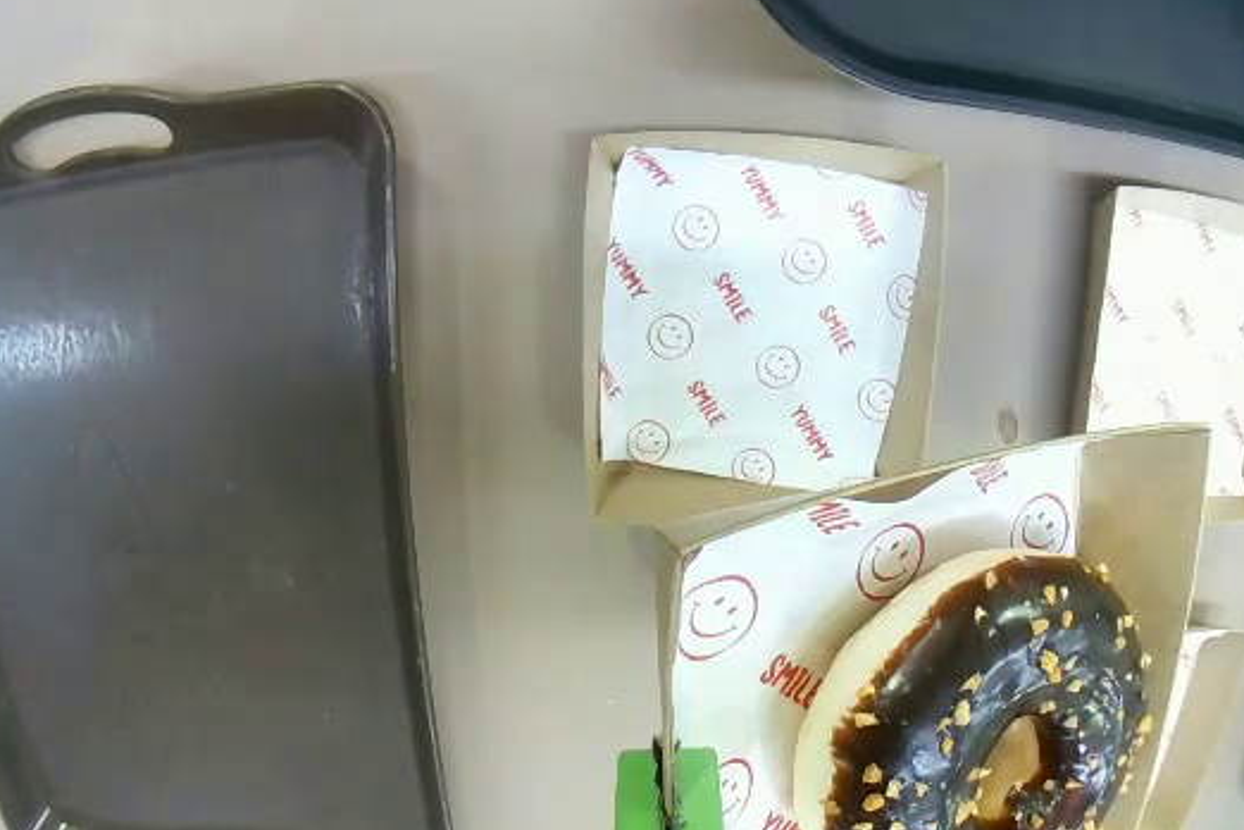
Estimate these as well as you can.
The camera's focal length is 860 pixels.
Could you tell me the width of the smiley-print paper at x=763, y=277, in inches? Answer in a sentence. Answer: To fit around the smiley-print paper at x=763, y=277, the fingers should spread 4.9in.
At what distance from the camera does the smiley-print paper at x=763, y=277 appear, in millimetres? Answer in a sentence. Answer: The camera sees the smiley-print paper at x=763, y=277 at a depth of 332mm.
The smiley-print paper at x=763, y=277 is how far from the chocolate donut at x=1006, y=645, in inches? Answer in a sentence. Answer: The smiley-print paper at x=763, y=277 lies at a distance from the chocolate donut at x=1006, y=645 of about 8.5in.
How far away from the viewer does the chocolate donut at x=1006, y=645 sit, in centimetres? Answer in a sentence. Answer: The camera is separated from the chocolate donut at x=1006, y=645 by 15.5cm.
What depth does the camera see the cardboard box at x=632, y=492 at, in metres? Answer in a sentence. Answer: Looking through the camera, the cardboard box at x=632, y=492 is about 0.348m away.
